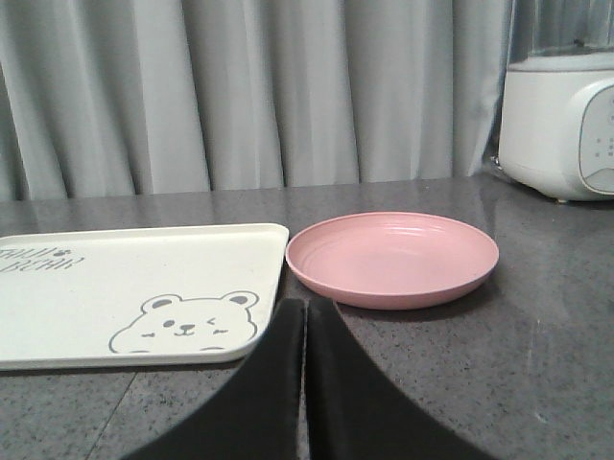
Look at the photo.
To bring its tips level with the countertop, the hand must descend 0.140 m.
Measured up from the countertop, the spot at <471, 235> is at 0.026 m.
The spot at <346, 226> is 0.022 m above the countertop.
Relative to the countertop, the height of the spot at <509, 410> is 0.000 m.
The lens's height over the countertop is 0.206 m.
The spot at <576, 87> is 0.152 m above the countertop.
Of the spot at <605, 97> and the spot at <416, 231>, the spot at <605, 97> is higher.
